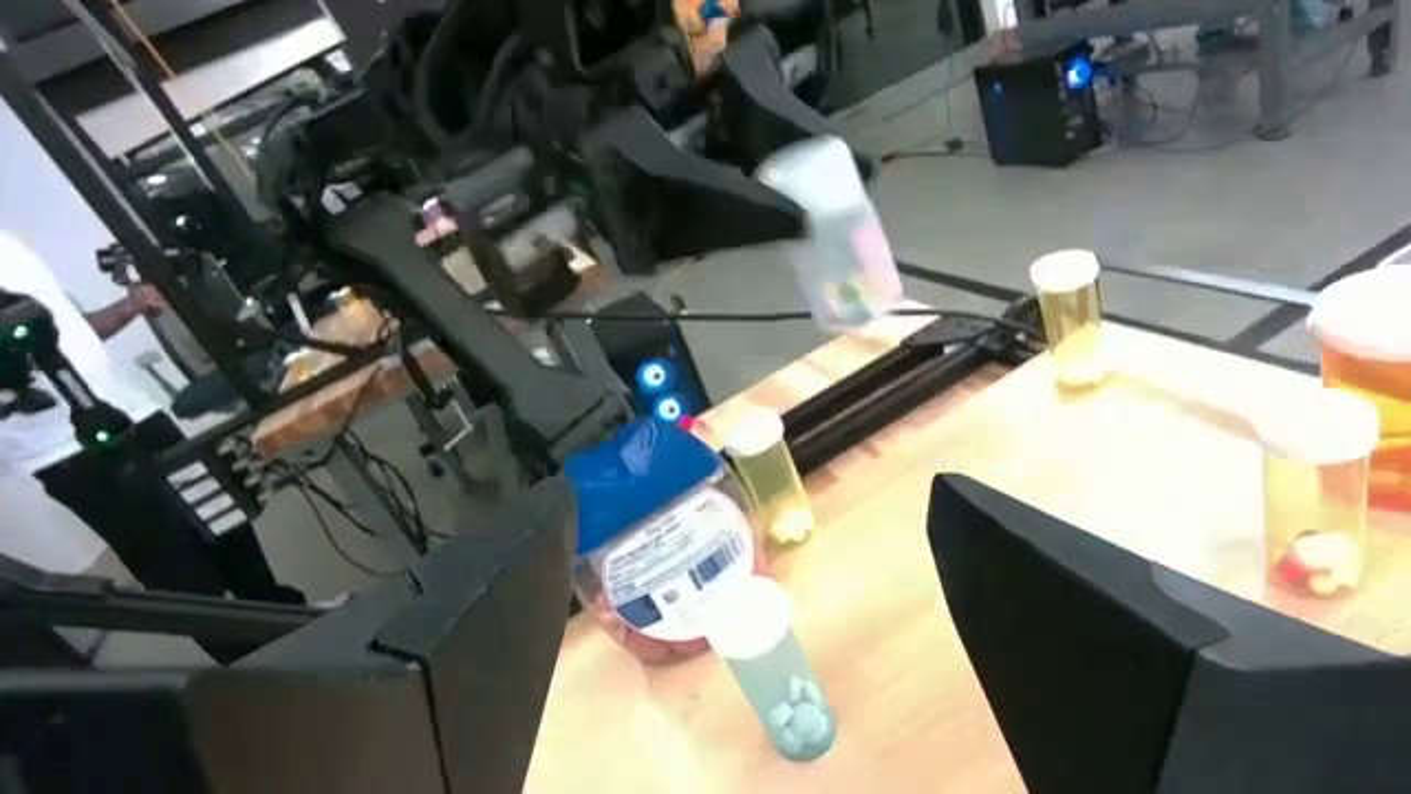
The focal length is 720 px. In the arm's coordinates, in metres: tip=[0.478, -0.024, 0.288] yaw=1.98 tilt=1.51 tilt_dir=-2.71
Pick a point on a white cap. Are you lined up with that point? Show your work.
White cap: pixel (1359, 323)
Spot straight below the gripper: below the image
Error right in the image: about 0.167 m
Error up in the image: about 0.106 m
Image right, in the arm's axes = (cos(yaw), sin(yaw)) = (cos(1.98), sin(1.98)) = (-0.398, 0.917)
Image up, in the arm's axes = (-sin(yaw), cos(yaw)) = (-0.917, -0.398)
Move = error right * image right + error up * image up = 0.167 * (-0.398, 0.917) + 0.106 * (-0.917, -0.398) = (-0.164, 0.111) m
Goal = tip + move = (0.478, -0.024) + (-0.164, 0.111) = (0.314, 0.087) m
Length of the move = sqrt((-0.164)^2 + 0.111^2) = 0.198 m
Lined up (within 0.02 m)? 0.198 >= 0.02, so no
